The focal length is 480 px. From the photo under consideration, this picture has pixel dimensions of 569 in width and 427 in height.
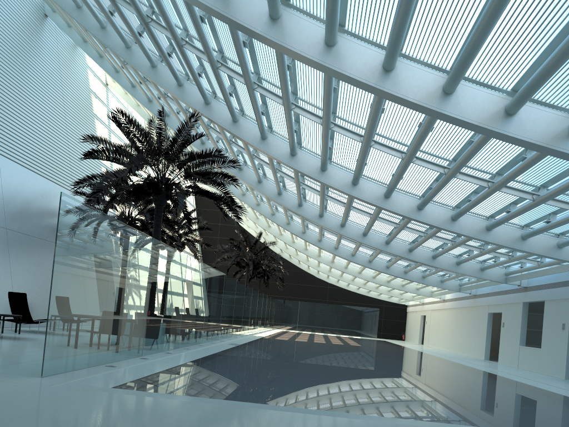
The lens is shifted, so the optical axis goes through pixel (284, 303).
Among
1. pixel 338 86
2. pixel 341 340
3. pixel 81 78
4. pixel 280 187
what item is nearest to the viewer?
pixel 338 86

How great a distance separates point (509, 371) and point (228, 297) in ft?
36.6

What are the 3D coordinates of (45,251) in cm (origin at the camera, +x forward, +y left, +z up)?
(1823, 898, 198)

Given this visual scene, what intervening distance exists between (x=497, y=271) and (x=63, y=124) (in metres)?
19.1

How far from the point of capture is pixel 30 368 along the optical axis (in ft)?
24.7

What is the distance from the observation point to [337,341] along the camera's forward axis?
3038 cm

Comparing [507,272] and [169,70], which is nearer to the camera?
[169,70]

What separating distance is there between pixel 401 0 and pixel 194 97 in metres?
9.25

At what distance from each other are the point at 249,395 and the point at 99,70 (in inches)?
985

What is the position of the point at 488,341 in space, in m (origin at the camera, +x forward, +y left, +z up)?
(22.98, -9.69, -1.77)

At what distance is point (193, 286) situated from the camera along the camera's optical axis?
14.6 meters

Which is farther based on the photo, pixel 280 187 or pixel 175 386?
pixel 280 187

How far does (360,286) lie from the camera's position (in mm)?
37459

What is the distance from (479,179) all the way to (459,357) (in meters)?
15.0

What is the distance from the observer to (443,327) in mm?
30871

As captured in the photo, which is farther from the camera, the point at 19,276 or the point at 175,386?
the point at 19,276

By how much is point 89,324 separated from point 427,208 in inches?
366

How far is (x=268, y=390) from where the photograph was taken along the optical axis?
7.87 m

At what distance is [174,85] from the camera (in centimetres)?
1382

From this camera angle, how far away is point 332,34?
702 cm

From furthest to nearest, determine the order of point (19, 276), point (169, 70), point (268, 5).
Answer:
point (19, 276), point (169, 70), point (268, 5)

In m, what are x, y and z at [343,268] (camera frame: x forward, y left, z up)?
(31.53, -3.82, 2.31)

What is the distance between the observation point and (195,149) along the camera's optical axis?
79.7 feet
